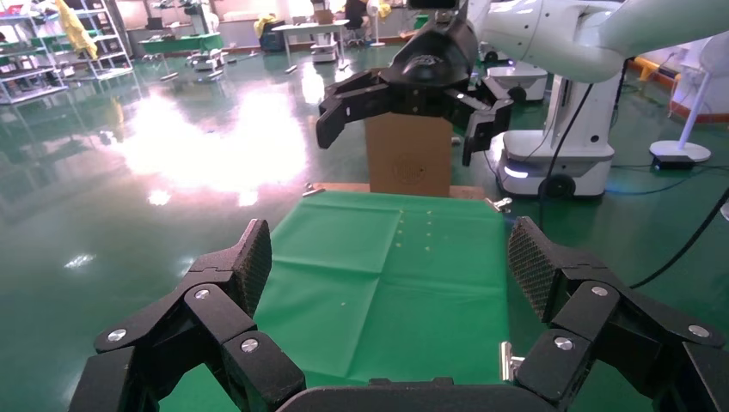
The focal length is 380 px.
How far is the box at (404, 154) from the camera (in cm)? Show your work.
True size ~ 36.1 cm
Edge pixels: (367, 152), (451, 157)
Apparent size = sqrt((451 - 367)**2 + (157 - 152)**2) = 84 px
Depth = focal length * true size / apparent size = 380 * 36.1 / 84 = 163.3 cm
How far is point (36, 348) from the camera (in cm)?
138.5
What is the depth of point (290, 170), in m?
2.529
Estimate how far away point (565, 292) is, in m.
0.115
